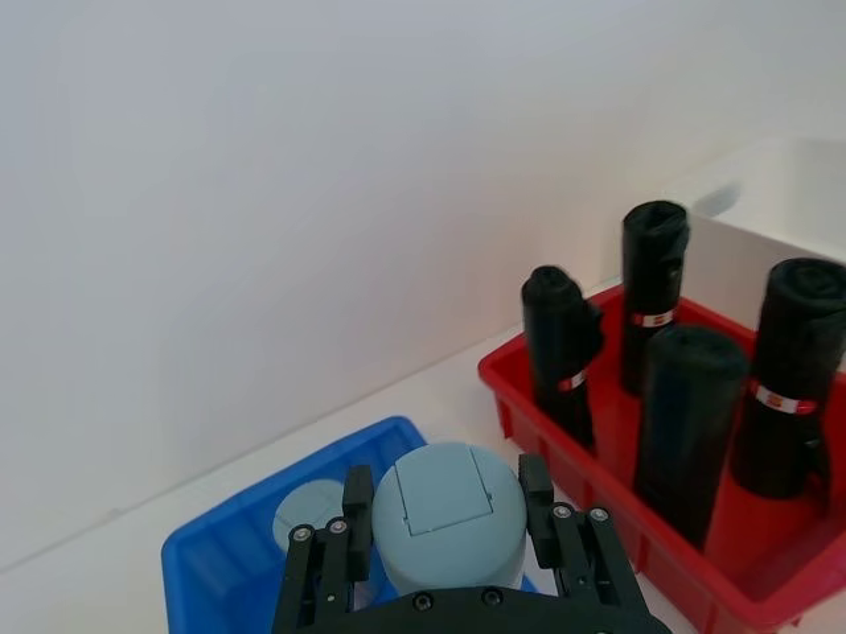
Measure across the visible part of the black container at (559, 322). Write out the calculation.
Actual size ≈ 4.3 cm
Edge pixels: (530, 360), (597, 353)
Apparent size = √((597 - 530)² + (360 - 353)²) = 67 px
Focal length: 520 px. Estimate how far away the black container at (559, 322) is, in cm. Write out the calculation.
Distance = focal length · actual size / apparent size = 520 · 4.3 / 67 = 33.4 cm
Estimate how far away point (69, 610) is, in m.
0.370
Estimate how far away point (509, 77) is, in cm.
42.0
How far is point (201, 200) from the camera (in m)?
0.354
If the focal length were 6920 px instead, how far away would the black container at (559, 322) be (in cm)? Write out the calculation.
Distance = focal length · actual size / apparent size = 6920 · 4.3 / 67 = 444.1 cm
